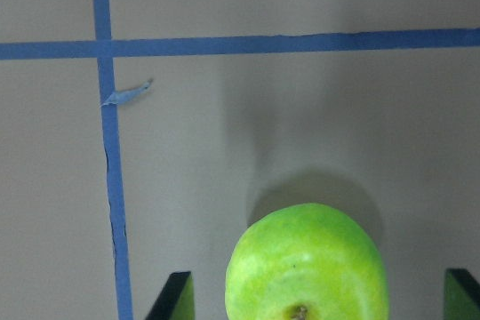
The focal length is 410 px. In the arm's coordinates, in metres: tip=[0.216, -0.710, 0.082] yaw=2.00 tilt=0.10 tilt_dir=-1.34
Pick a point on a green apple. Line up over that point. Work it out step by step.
Green apple: at (306, 281)
Going straight down, the gripper lands at: (318, 249)
Offset right in the image: about -0.006 m
Offset up in the image: about -0.013 m
Image right, in the arm's axes = (cos(yaw), sin(yaw)) = (cos(2.00), sin(2.00)) = (-0.416, 0.909)
Image up, in the arm's axes = (-sin(yaw), cos(yaw)) = (-0.909, -0.416)
Move = offset right * image right + offset up * image up = -0.006 * (-0.416, 0.909) + (-0.013) * (-0.909, -0.416) = (0.014, 0.000) m
New position = tip + move = (0.216, -0.710) + (0.014, 0.000) = (0.230, -0.710) m
Distance to move = sqrt(0.014^2 + 0.000^2) = 0.014 m
Lined up to begin with (within 0.02 m)? 0.014 < 0.02, so yes
